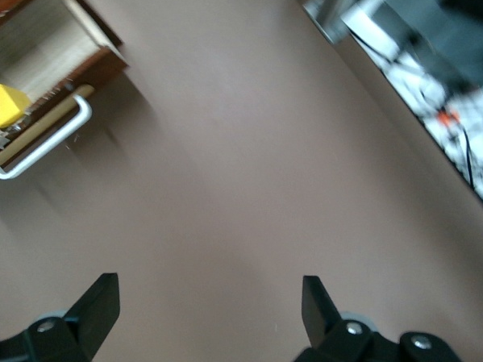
Prompt: In the wrist camera, up or down from the end effector centerline, how far is the white handle located at [84, 114]?
Response: up: 0.106 m

Prompt: What's the along-axis gap between the gripper tips and the white handle located at [84, 114]?
Response: 0.296 m

Prompt: Robot, how far are your fingertips from the yellow block located at [0, 107]?
Response: 0.426 m

Prompt: how much to nudge the hand left or right for the white handle located at [84, 114]
Response: left: 0.201 m

